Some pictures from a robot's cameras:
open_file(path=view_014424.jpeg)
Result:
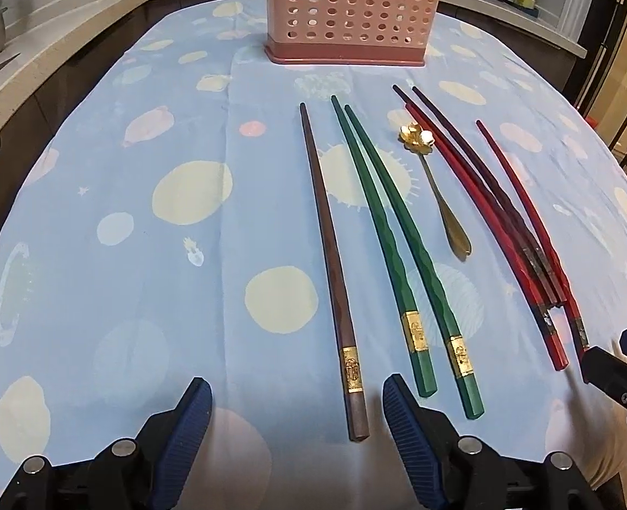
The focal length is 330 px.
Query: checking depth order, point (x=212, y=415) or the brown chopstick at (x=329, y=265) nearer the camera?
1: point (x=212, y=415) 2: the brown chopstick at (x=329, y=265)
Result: 1: point (x=212, y=415)
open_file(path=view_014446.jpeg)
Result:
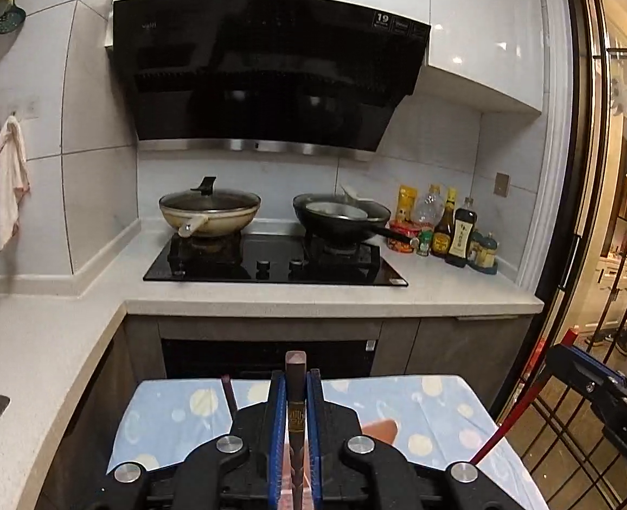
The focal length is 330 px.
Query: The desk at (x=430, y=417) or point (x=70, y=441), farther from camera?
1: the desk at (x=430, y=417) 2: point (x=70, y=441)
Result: 1: the desk at (x=430, y=417)
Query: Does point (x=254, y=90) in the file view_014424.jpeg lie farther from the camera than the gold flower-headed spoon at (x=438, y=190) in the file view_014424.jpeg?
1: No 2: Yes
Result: 2: Yes
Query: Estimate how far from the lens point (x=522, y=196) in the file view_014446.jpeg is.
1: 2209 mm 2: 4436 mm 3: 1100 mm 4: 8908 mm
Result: 3: 1100 mm
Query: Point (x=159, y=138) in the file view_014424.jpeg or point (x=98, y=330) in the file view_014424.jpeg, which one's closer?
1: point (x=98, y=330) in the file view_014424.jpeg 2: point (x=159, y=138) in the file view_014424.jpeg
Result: 1: point (x=98, y=330) in the file view_014424.jpeg
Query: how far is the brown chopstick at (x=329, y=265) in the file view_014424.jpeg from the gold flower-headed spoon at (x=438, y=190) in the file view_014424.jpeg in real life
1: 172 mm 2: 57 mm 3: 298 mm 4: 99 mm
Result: 4: 99 mm
